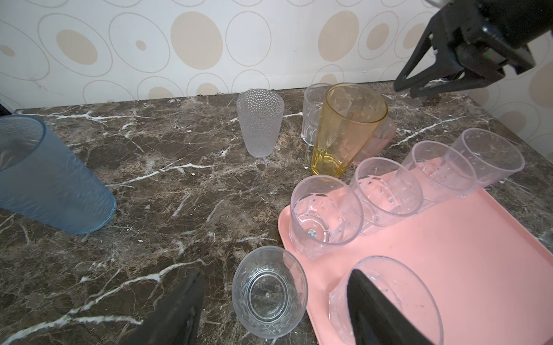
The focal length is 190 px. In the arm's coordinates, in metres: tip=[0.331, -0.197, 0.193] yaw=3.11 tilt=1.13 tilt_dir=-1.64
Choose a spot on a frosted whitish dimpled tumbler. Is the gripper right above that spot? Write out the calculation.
Frosted whitish dimpled tumbler: pixel (260, 104)
Going straight down, the gripper lands at: (261, 314)
Gap right in the image ≈ -0.014 m
Gap up in the image ≈ 0.277 m
Image right, in the arm's axes = (cos(yaw), sin(yaw)) = (cos(3.11), sin(3.11)) = (-1.000, 0.032)
Image up, in the arm's axes = (-sin(yaw), cos(yaw)) = (-0.032, -1.000)
Move = gap right * image right + gap up * image up = -0.014 * (-1.000, 0.032) + 0.277 * (-0.032, -1.000) = (0.005, -0.277) m
Target = tip + move = (0.331, -0.197) + (0.005, -0.277) = (0.336, -0.474) m
Distance to move = sqrt(0.005^2 + (-0.277)^2) = 0.277 m
Lined up (within 0.02 m)? 0.277 >= 0.02, so no
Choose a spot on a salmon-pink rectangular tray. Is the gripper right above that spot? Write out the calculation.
Salmon-pink rectangular tray: pixel (482, 265)
Going straight down, the gripper lands at: (261, 314)
Gap right in the image ≈ 0.325 m
Gap up in the image ≈ 0.054 m
Image right, in the arm's axes = (cos(yaw), sin(yaw)) = (cos(3.11), sin(3.11)) = (-1.000, 0.032)
Image up, in the arm's axes = (-sin(yaw), cos(yaw)) = (-0.032, -1.000)
Move = gap right * image right + gap up * image up = 0.325 * (-1.000, 0.032) + 0.054 * (-0.032, -1.000) = (-0.327, -0.044) m
Target = tip + move = (0.331, -0.197) + (-0.327, -0.044) = (0.004, -0.241) m
Distance to move = sqrt((-0.327)^2 + (-0.044)^2) = 0.330 m
Lined up (within 0.02 m)? 0.330 >= 0.02, so no
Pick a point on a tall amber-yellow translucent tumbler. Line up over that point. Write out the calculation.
Tall amber-yellow translucent tumbler: pixel (354, 108)
Going straight down, the gripper lands at: (261, 314)
Gap right in the image ≈ 0.131 m
Gap up in the image ≈ 0.235 m
Image right, in the arm's axes = (cos(yaw), sin(yaw)) = (cos(3.11), sin(3.11)) = (-1.000, 0.032)
Image up, in the arm's axes = (-sin(yaw), cos(yaw)) = (-0.032, -1.000)
Move = gap right * image right + gap up * image up = 0.131 * (-1.000, 0.032) + 0.235 * (-0.032, -1.000) = (-0.139, -0.231) m
Target = tip + move = (0.331, -0.197) + (-0.139, -0.231) = (0.192, -0.428) m
Distance to move = sqrt((-0.139)^2 + (-0.231)^2) = 0.270 m
Lined up already (within 0.02 m)? 0.270 >= 0.02, so no
